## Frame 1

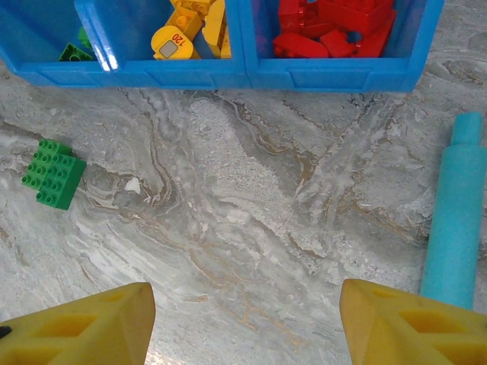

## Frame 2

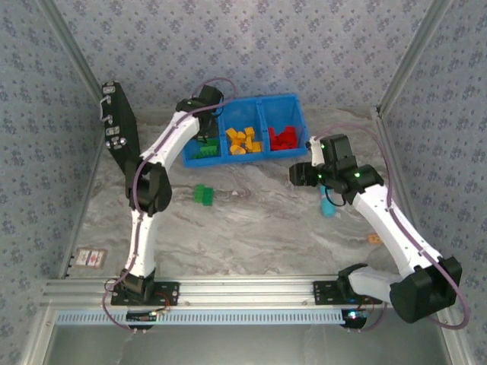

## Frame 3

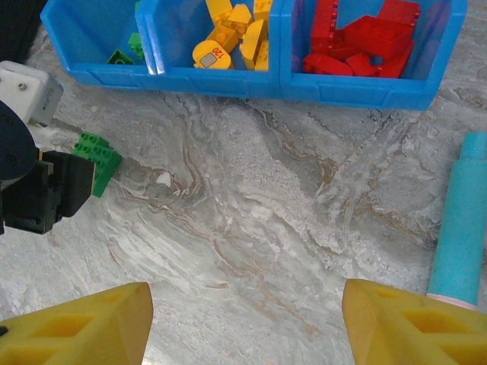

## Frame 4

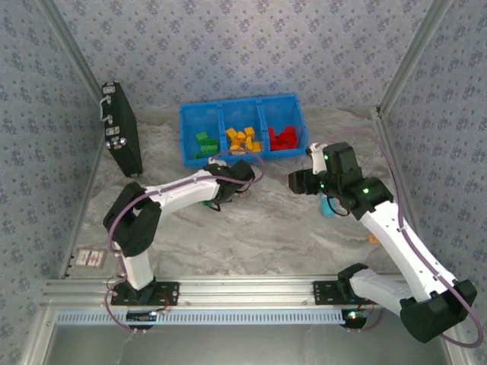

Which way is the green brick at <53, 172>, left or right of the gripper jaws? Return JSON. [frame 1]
{"estimate": "left"}
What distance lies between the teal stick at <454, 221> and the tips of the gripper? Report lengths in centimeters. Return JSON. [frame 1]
{"estimate_cm": 21.5}
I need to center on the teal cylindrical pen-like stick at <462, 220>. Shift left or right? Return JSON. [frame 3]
{"estimate": "right"}
